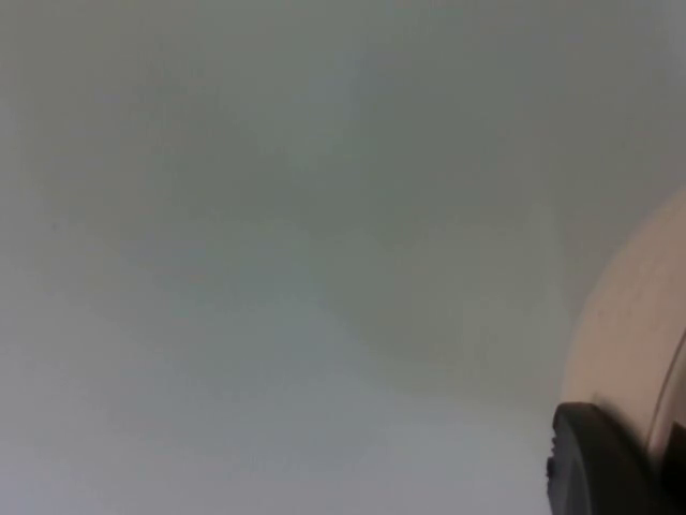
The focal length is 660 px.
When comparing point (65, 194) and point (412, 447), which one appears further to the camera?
point (412, 447)

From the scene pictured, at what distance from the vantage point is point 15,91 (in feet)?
0.617

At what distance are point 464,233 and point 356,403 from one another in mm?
65

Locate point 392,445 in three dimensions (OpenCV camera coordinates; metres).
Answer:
(0.015, 0.058, 0.218)

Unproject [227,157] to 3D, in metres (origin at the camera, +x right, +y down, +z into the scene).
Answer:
(-0.036, -0.034, 0.199)

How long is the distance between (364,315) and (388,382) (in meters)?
0.024

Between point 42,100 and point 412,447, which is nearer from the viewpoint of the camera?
point 42,100

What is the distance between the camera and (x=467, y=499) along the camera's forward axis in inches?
8.82

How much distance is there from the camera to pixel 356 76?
202 millimetres

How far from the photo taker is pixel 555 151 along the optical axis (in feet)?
0.695

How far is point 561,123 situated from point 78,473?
0.610ft

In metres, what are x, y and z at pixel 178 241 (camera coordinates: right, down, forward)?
(-0.051, -0.008, 0.200)

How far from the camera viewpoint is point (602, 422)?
0.351ft

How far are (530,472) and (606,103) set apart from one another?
126mm

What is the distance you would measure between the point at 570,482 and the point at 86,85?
0.164m

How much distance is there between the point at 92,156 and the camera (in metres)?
0.193

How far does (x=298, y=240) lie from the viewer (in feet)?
0.673

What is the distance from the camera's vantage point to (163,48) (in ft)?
0.632

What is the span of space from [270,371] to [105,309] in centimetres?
5.3

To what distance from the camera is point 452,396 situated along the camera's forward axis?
0.719 ft
